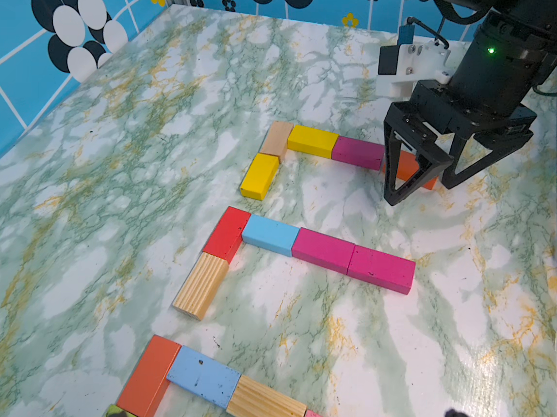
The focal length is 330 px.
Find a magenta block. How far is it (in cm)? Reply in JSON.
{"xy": [388, 270], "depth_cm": 31.4}
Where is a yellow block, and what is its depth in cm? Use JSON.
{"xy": [265, 163], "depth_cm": 40.1}
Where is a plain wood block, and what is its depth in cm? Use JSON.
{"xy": [259, 406], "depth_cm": 26.4}
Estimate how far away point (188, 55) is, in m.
0.579
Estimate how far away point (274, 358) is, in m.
0.297
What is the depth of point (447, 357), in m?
0.284
